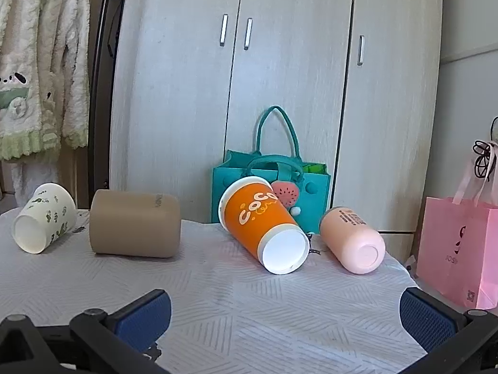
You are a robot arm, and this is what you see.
Sweeping the white cup at column 49, row 215 closer to the pink bottle at column 355, row 244: fingers go on which side of the white cup at column 49, row 215, left or right, in the camera view? Left
If the white cup at column 49, row 215 were mistakenly moved to exactly where the tan tumbler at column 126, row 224 is, would it shift to the right or left? Right
Is this statement true or false: the pink bottle at column 355, row 244 is not to the right of the tan tumbler? False
